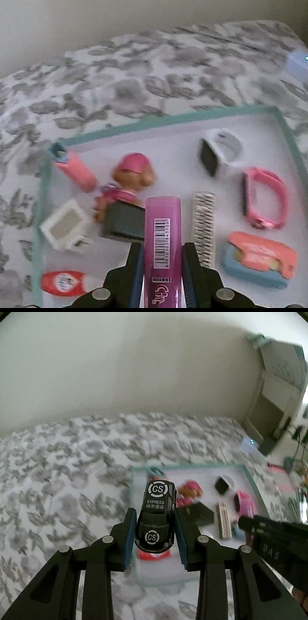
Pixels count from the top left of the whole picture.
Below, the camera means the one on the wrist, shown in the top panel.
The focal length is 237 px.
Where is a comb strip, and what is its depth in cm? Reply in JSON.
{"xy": [203, 224], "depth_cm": 21.7}
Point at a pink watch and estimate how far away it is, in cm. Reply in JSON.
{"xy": [265, 197], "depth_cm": 23.1}
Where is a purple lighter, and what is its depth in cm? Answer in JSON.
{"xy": [161, 270], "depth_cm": 11.6}
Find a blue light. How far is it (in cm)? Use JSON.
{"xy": [307, 63], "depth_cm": 27.4}
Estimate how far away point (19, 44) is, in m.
0.424
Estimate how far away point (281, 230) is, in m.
0.214
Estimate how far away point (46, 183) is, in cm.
26.5
